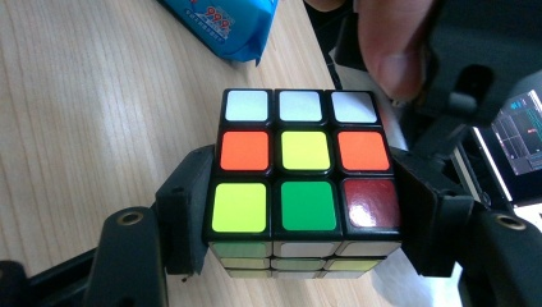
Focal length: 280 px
lens-to-spot at <495, 56> distance (cm) ... 7
lens-to-spot at <38, 229> distance (cm) ... 11
lens-to-spot at <215, 88> distance (cm) ... 23
lens-to-spot at <302, 73> distance (cm) ... 40
